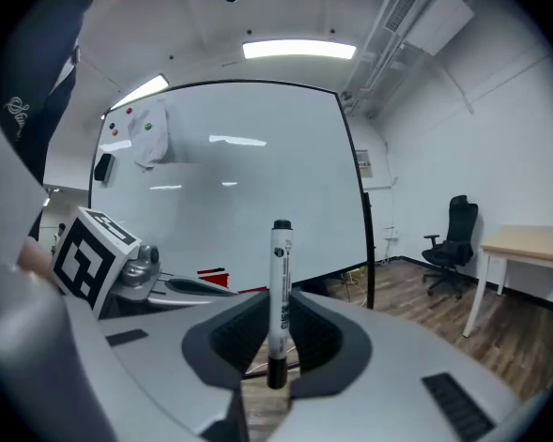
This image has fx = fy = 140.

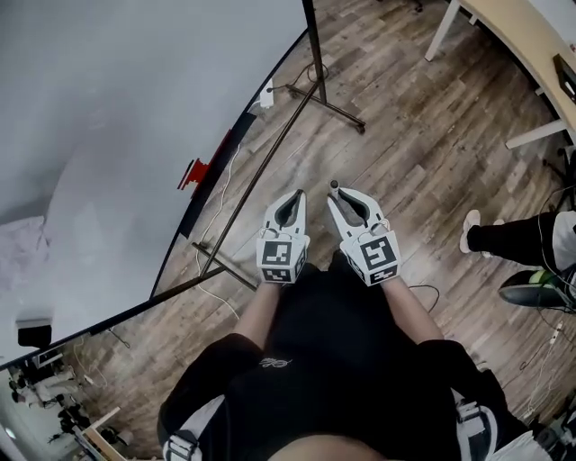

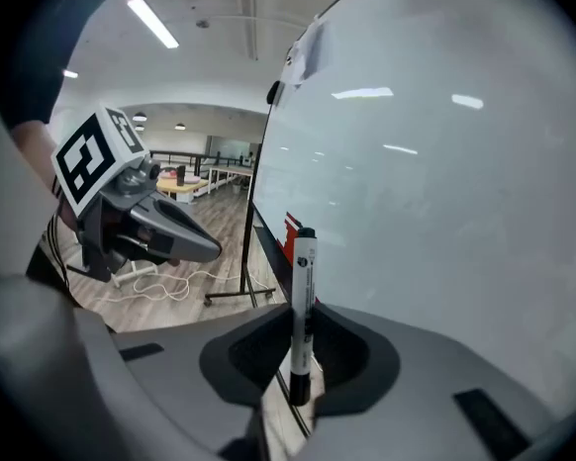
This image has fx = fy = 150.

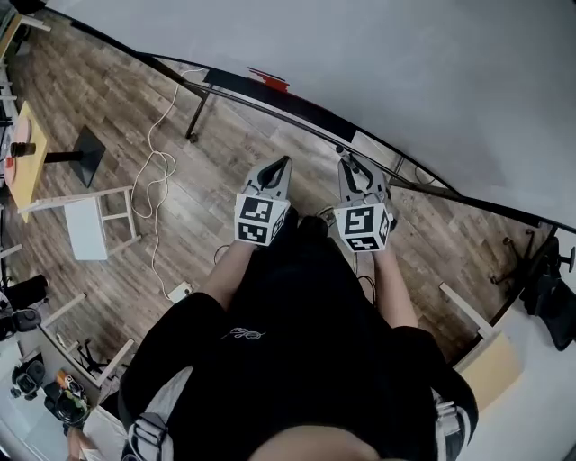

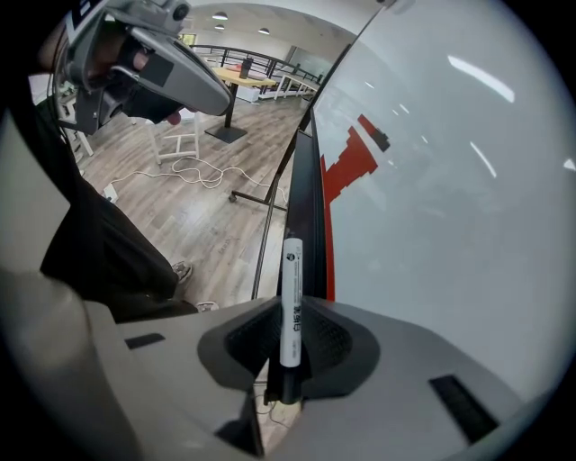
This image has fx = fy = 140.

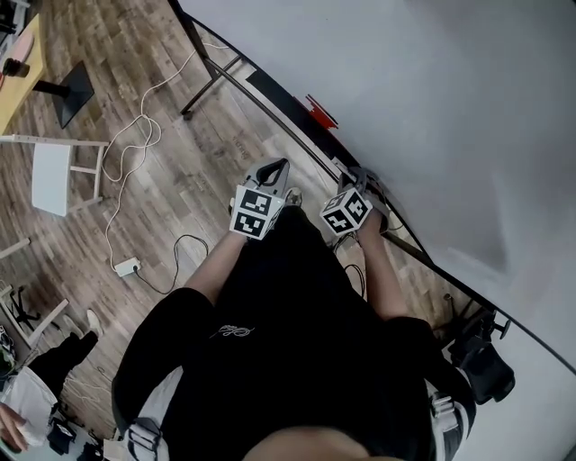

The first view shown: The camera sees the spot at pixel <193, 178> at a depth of 442 mm.
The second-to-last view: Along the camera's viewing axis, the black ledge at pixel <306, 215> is 169 mm out.
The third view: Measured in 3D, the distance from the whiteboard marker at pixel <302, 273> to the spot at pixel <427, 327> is 135 mm.
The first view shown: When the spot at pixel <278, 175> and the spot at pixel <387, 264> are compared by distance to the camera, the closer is the spot at pixel <278, 175>.
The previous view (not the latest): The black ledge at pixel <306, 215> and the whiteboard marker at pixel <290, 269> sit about 79 mm from each other.
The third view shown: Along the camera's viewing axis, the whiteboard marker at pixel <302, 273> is 105 mm out.
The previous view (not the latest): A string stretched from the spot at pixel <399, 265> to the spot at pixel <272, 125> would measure 2505 mm.
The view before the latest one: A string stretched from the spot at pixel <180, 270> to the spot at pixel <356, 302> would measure 941 mm.
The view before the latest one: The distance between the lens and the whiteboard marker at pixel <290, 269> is 113 mm.
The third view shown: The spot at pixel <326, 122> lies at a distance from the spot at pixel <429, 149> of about 208 mm.
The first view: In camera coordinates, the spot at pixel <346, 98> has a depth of 1785 mm.
